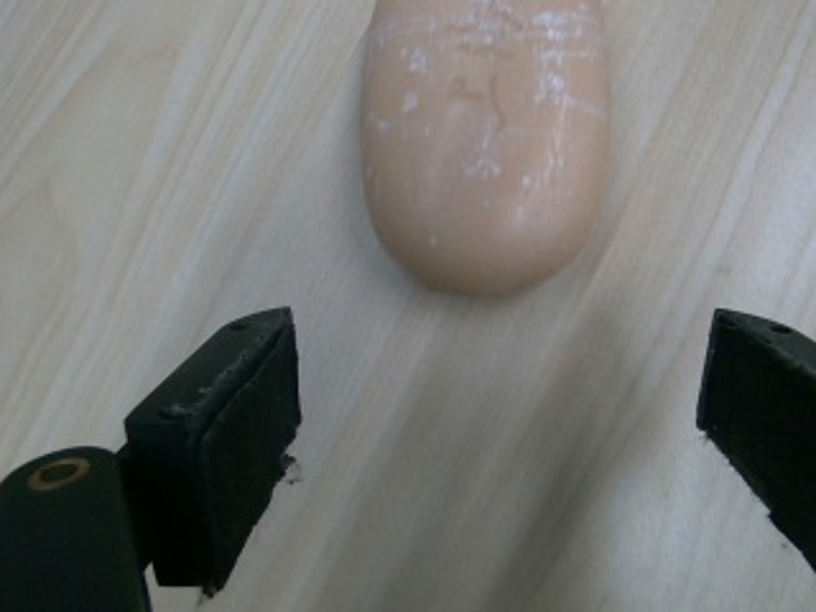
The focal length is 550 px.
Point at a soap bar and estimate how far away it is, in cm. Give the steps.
Pixel: (485, 133)
Opposite edges: (363, 147), (608, 147)
Size in the image = 608 - 363 = 245 px
Physical size ≈ 5.4 cm
Depth = focal length × physical size / size in the image = 550 × 5.4 / 245 = 12.1 cm
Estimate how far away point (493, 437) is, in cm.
13.6
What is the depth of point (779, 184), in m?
0.137
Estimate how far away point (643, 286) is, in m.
0.137
